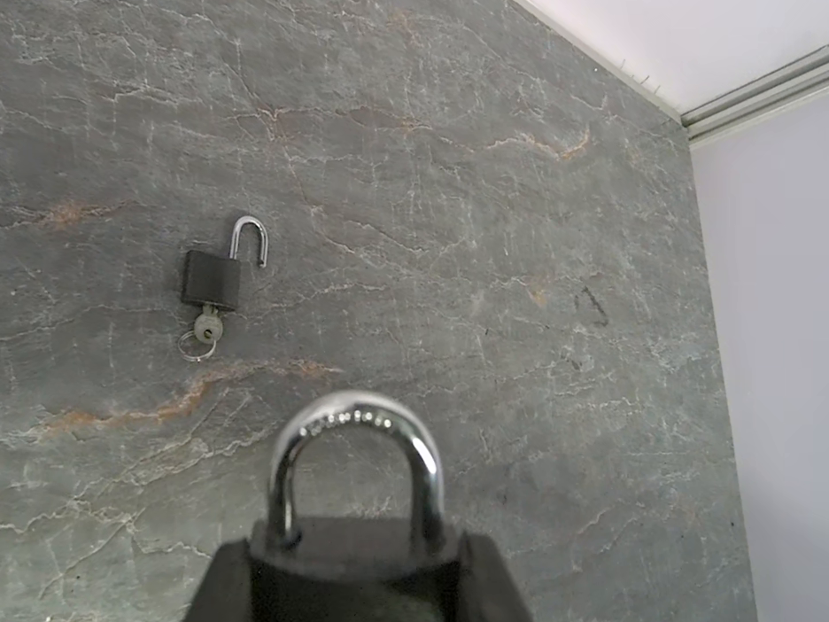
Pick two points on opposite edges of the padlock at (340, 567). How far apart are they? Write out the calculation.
Real size: about 2.9 cm
Endpoints: (251, 567), (458, 567)
Size in the image = 458 - 251 = 207 px
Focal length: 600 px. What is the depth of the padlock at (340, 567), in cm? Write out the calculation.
Distance from the camera = focal length * real size / size in the image = 600 * 2.9 / 207 = 8.4 cm
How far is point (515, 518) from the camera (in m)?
0.44
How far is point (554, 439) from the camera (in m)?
0.48
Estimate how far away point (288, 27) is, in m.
0.44
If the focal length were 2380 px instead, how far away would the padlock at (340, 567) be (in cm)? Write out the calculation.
Distance from the camera = focal length * real size / size in the image = 2380 * 2.9 / 207 = 33.3 cm
